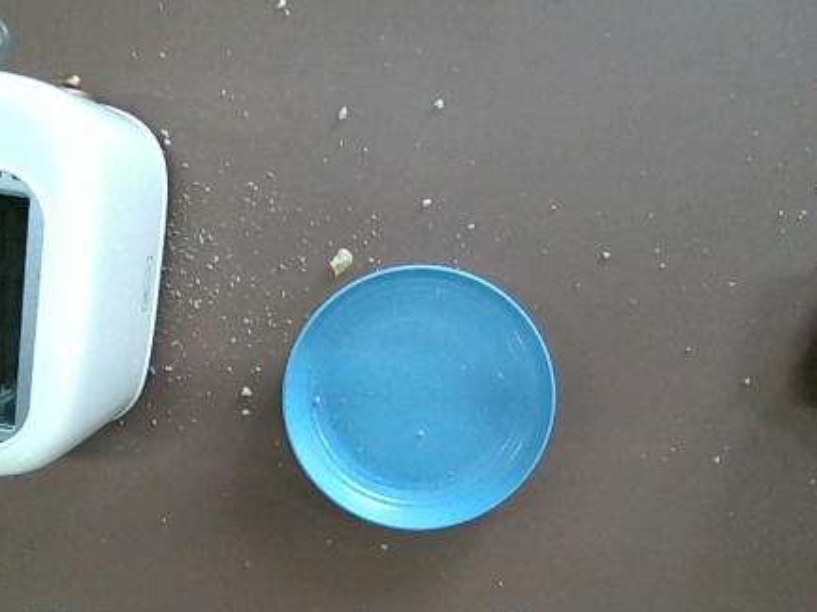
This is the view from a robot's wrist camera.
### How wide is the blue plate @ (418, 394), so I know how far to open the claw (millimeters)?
About 197 millimeters

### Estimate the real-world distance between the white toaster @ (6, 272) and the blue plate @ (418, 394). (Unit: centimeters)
About 29.5 centimeters

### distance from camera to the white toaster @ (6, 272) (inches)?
About 16.1 inches

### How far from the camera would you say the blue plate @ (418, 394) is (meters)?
About 0.547 meters

